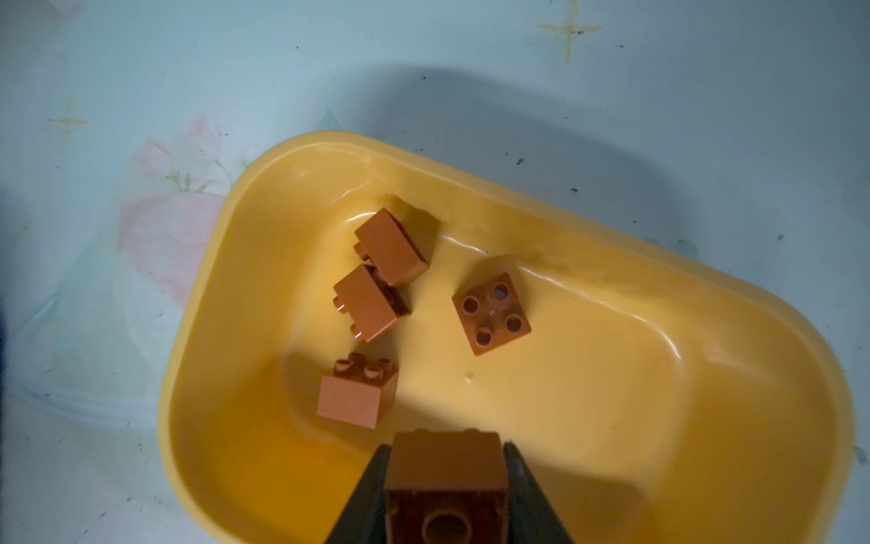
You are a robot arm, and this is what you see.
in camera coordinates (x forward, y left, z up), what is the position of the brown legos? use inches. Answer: (6.3, -1.1, -0.6)
